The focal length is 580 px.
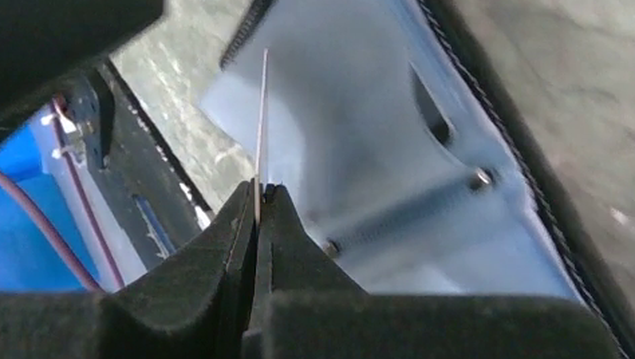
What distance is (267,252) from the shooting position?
0.097 m

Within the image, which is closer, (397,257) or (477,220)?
(477,220)

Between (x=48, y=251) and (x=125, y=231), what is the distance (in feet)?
0.626

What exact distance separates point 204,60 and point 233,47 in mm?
30

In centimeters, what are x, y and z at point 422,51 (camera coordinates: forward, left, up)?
(13.3, -2.4, 2.9)

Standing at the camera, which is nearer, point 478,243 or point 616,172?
point 616,172

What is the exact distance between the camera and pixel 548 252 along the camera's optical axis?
4.88 inches

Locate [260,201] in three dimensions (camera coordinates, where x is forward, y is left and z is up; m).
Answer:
(0.127, 0.013, -0.005)

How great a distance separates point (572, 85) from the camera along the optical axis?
4.35 inches

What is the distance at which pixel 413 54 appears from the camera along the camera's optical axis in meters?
0.135

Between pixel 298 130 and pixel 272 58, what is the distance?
24mm

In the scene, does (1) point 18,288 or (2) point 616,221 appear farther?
(1) point 18,288

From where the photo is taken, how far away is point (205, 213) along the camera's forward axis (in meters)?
0.290

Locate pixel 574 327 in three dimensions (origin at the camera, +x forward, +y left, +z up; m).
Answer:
(0.034, -0.014, -0.008)

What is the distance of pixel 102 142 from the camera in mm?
367

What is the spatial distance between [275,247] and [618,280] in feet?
0.225

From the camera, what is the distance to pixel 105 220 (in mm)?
457

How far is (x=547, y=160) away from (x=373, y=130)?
0.048m

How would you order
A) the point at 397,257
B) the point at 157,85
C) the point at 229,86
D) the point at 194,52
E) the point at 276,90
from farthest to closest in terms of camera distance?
the point at 157,85 > the point at 194,52 > the point at 229,86 > the point at 276,90 > the point at 397,257

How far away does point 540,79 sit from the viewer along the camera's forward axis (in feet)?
0.379

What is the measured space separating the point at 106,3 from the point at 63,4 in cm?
1.3

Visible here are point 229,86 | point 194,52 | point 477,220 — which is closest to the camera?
point 477,220

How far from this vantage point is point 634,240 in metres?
0.113
